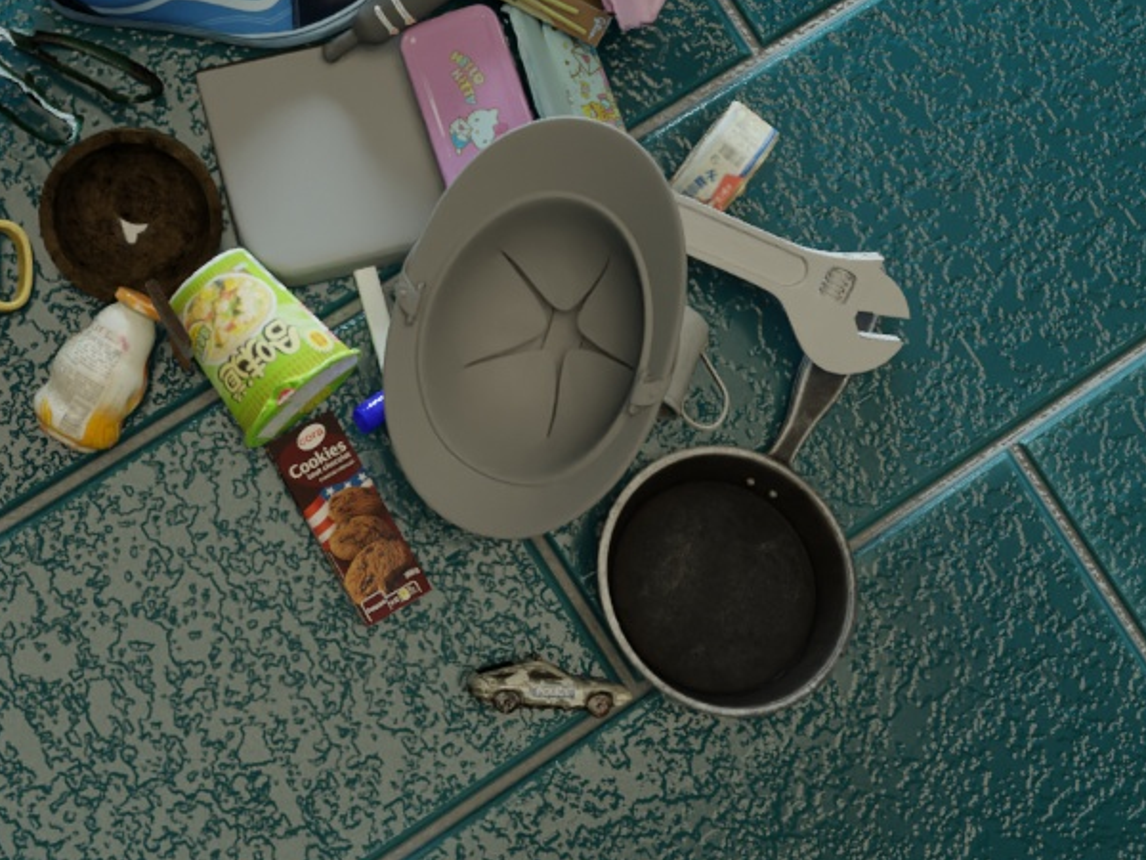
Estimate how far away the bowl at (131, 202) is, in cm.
118.7
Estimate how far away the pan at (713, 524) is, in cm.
123.0
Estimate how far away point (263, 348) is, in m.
1.129
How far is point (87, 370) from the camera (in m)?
1.134
